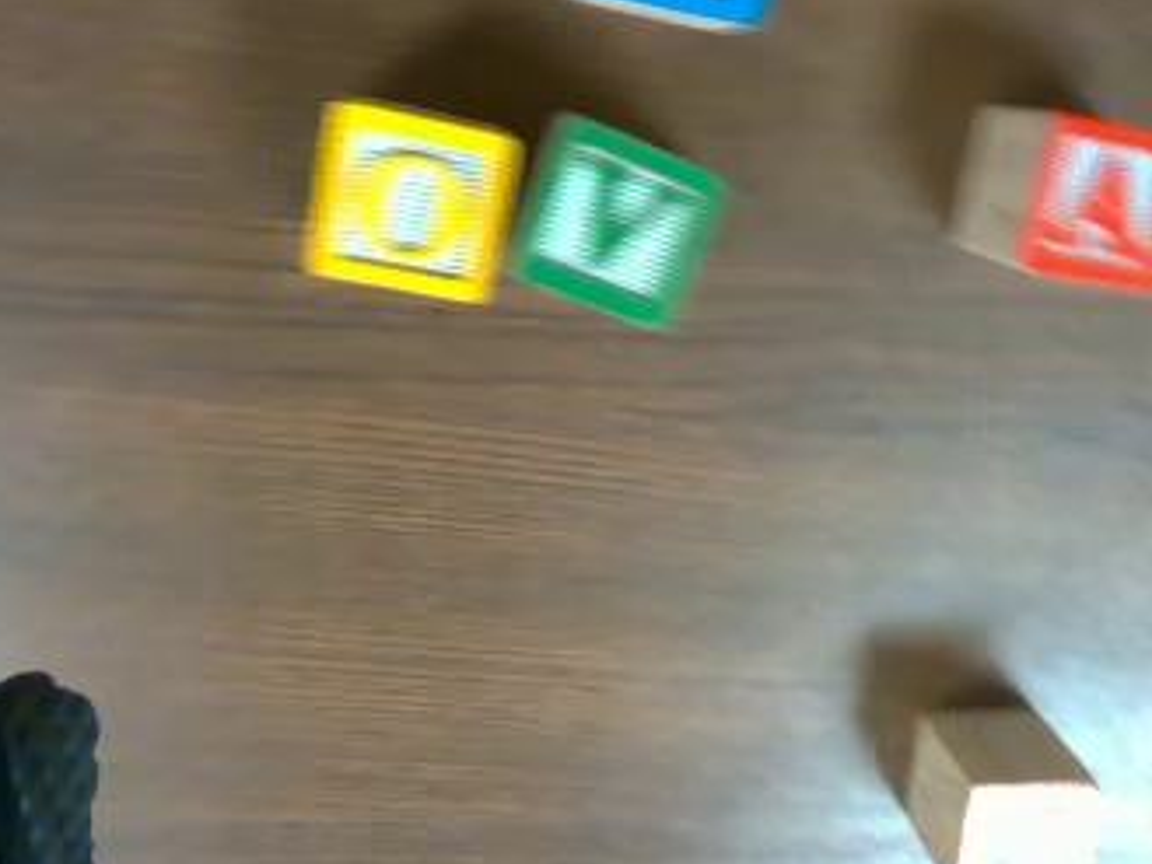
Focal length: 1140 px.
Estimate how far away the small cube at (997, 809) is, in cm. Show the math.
Real size ≈ 4.2 cm
Edges: (908, 809), (1101, 809)
Size in pixels = 1101 − 908 = 193 px
Distance = focal length × real size / size in pixels = 1140 × 4.2 / 193 = 24.8 cm
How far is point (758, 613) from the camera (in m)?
0.257
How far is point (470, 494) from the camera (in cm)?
24.1
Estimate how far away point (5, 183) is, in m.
0.213
